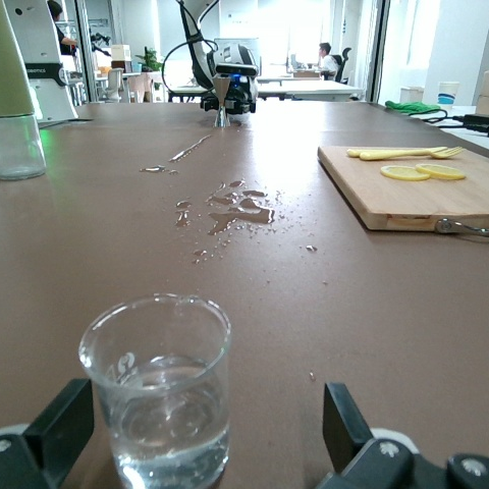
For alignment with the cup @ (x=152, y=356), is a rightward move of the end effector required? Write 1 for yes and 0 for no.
0
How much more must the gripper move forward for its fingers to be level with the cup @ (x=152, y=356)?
1.5 centimeters
